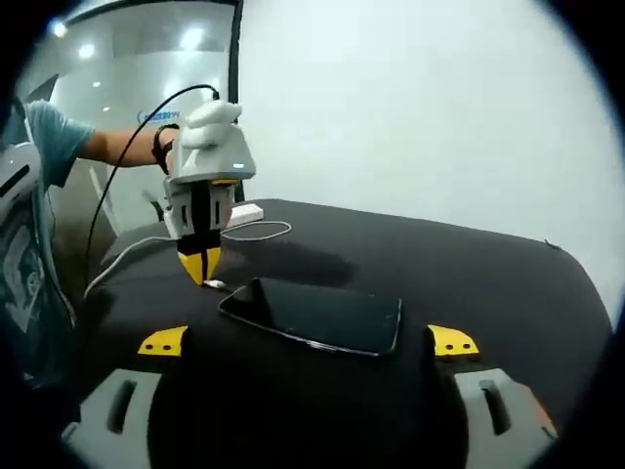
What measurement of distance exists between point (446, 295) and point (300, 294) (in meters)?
0.15

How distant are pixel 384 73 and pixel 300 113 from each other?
35.0 centimetres

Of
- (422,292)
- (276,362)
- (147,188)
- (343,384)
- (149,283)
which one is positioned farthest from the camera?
(147,188)

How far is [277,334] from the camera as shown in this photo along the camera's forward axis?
0.14m

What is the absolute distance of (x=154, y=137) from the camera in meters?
0.18

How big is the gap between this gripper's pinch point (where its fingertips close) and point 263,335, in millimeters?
56

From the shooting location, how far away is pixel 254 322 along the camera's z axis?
15.2cm

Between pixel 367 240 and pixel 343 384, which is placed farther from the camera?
pixel 367 240

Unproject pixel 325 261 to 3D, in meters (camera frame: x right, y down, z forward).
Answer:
(0.018, 0.036, 0.272)

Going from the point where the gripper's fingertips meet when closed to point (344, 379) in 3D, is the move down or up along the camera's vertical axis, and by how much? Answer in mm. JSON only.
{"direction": "down", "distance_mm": 32}

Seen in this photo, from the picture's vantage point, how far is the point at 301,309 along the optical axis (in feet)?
0.55

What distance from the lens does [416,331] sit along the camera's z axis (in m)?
0.13

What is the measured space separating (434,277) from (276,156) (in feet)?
2.55

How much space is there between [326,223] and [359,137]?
275 mm

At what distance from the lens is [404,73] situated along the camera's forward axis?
361 millimetres

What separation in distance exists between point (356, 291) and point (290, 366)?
0.10 metres

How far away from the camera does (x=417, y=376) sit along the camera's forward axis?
92 mm

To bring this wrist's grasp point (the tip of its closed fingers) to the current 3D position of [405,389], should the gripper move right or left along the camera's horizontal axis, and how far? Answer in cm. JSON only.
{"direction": "right", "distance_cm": 4.3}

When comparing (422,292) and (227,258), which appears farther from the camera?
(227,258)

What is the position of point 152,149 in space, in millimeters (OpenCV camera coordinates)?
(-192, -102, 179)

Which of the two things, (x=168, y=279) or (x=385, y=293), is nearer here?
(x=385, y=293)

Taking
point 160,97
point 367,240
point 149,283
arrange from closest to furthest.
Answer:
1. point 149,283
2. point 367,240
3. point 160,97

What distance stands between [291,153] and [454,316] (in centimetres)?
75.0

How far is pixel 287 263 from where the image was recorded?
27.4 centimetres

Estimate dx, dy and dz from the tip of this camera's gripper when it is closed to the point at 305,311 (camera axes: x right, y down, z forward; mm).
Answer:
(-17, 10, 39)

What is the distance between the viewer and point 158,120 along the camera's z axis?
0.72 metres

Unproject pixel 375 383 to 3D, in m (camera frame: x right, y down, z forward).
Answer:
(0.038, 0.088, 0.095)
